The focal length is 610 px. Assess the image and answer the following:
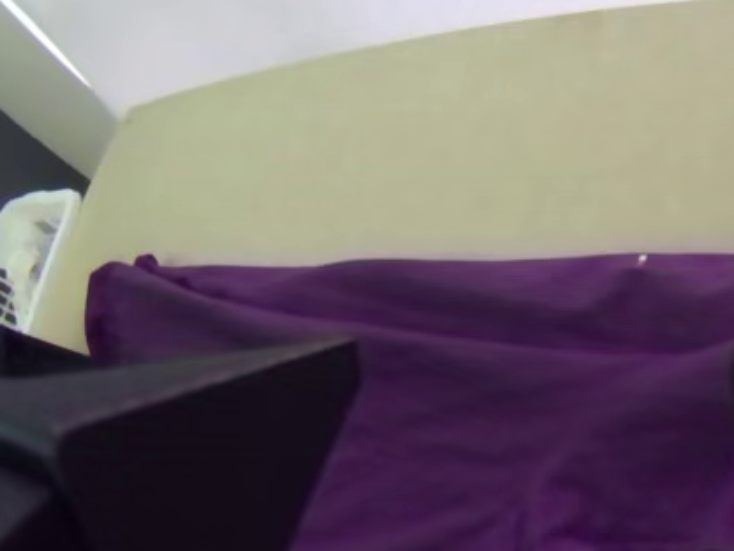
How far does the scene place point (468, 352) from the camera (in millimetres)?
284

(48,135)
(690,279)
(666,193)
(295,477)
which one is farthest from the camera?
(48,135)

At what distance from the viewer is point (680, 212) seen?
277 millimetres

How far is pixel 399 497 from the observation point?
0.29 m

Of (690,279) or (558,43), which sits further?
(558,43)

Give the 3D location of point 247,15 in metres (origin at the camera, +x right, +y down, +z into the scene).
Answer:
(-0.163, -0.309, 0.696)

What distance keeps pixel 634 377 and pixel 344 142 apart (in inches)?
11.36

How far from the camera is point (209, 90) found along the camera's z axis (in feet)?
2.04

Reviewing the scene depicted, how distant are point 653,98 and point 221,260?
338 mm

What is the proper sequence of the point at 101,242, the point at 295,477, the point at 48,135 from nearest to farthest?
the point at 295,477 → the point at 101,242 → the point at 48,135

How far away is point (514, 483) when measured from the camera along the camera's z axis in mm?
260

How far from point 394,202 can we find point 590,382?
0.19m

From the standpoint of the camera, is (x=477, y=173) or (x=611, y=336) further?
(x=477, y=173)

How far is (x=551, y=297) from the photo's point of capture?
10.75 inches

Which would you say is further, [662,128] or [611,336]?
[662,128]

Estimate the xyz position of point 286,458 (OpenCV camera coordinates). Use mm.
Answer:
(-13, 26, 86)

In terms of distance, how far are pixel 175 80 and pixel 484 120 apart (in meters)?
0.69

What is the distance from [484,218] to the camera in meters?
0.35

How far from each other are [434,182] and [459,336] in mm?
120

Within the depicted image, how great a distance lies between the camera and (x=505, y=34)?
0.41 meters

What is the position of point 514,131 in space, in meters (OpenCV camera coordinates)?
(0.090, -0.089, 0.361)

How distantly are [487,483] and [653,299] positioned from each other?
0.373 ft

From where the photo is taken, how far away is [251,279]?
0.41 m
